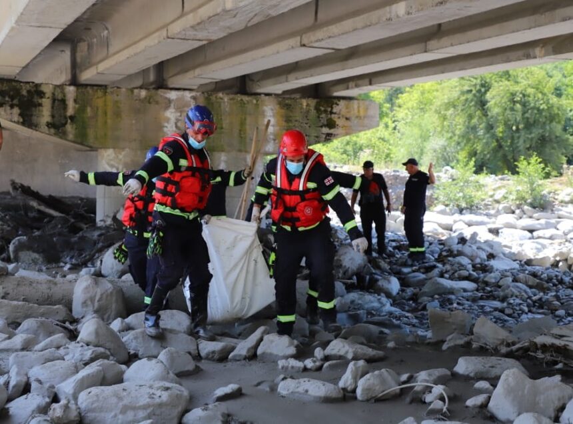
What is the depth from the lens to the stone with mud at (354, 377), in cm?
498.8
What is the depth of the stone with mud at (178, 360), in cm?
544.1
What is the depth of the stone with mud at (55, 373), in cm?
499.6
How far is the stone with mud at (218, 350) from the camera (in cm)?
591.8
